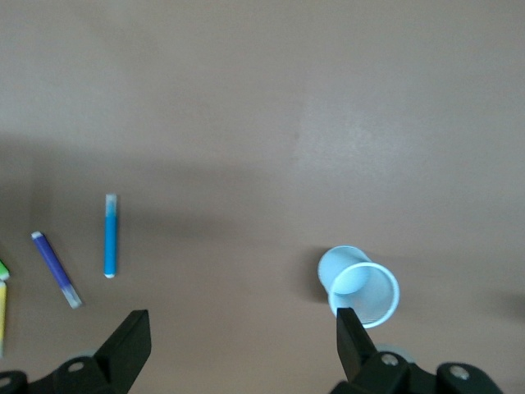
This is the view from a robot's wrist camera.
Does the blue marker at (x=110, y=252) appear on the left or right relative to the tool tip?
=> left
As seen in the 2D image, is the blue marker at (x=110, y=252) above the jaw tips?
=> yes
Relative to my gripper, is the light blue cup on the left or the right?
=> right
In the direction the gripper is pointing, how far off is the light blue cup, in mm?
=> 324 mm
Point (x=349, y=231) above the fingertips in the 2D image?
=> yes
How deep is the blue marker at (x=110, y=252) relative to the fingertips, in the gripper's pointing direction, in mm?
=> 327 mm
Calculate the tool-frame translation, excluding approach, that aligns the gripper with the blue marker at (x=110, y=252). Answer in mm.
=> left: 227 mm, then down: 63 mm
